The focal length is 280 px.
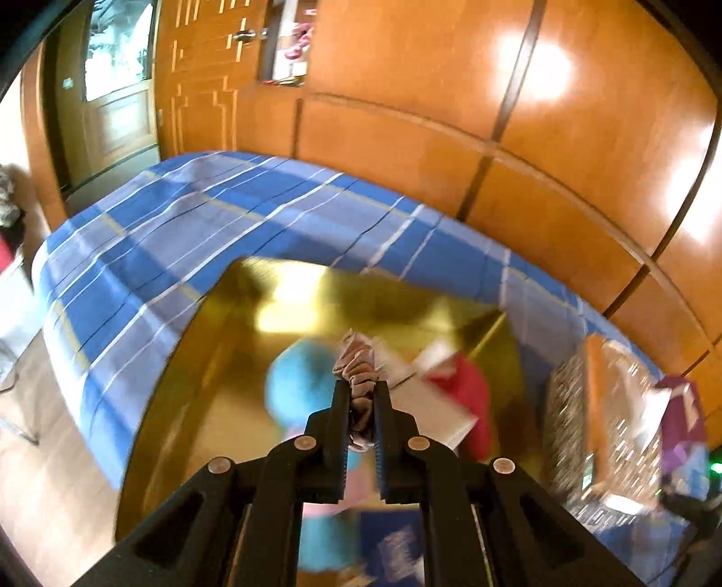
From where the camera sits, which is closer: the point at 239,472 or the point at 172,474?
the point at 239,472

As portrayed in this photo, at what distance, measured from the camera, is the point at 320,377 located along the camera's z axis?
0.16 m

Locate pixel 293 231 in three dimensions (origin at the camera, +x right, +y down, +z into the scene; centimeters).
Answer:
(-8.8, -11.4, 35.9)

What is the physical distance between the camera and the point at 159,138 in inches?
45.31

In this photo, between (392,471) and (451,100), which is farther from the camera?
(451,100)

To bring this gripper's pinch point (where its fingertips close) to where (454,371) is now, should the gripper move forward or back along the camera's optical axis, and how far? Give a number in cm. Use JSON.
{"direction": "forward", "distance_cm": 6.7}

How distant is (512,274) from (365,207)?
259mm

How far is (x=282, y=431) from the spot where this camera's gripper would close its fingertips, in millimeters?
107

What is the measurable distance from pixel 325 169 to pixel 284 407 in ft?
1.64

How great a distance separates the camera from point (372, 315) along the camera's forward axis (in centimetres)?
28.0

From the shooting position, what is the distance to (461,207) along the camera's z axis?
0.46 metres

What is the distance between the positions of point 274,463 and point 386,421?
38 millimetres

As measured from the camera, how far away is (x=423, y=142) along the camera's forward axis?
1.338 ft

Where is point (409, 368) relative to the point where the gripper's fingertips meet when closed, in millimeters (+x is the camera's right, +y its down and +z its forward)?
(38, 6, 76)

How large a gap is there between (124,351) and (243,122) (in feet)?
2.06

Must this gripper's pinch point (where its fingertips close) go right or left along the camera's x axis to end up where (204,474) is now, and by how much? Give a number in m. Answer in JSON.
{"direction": "left", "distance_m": 0.040}

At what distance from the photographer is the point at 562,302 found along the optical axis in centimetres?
37.4

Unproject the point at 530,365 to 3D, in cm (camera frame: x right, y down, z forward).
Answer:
(20.3, 5.9, 27.8)

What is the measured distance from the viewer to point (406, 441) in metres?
0.07

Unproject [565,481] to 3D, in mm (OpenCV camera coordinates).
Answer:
(154, 124, 136)

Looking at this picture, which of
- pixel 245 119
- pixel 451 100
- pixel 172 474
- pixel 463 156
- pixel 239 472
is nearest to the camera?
pixel 239 472

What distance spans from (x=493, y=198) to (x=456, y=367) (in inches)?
14.31

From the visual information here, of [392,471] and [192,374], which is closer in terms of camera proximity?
[392,471]

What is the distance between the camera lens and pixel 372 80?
1.182 ft

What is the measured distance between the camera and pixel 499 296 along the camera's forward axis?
34.4cm

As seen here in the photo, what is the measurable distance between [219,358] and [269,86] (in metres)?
0.60

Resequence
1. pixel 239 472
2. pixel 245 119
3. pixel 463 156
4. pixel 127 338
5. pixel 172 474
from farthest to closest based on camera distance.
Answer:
1. pixel 245 119
2. pixel 463 156
3. pixel 127 338
4. pixel 172 474
5. pixel 239 472
